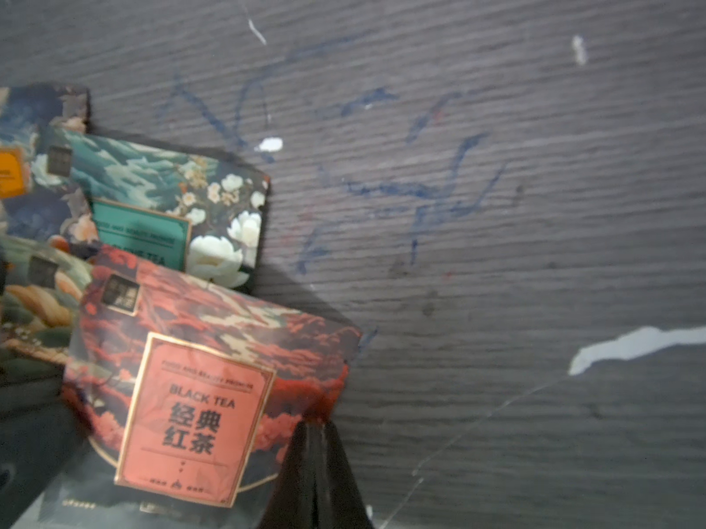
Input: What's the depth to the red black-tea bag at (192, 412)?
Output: Around 77 millimetres.
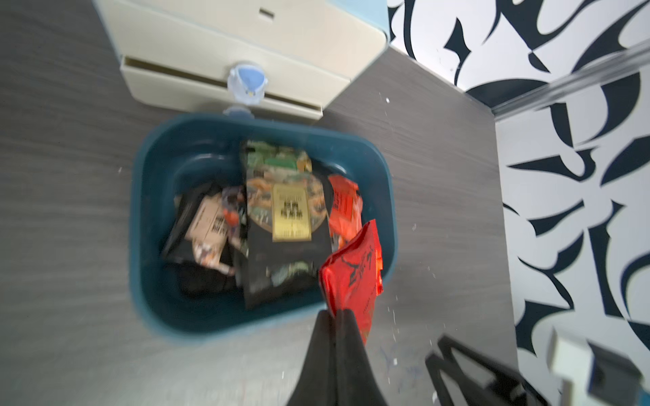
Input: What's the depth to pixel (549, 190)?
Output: Around 552 millimetres.
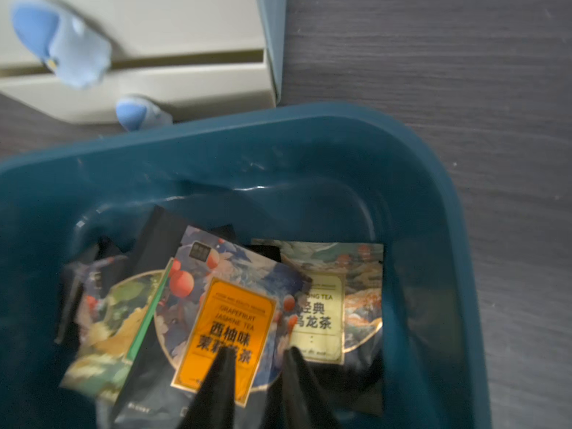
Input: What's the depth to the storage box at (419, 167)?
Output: Around 101 millimetres.
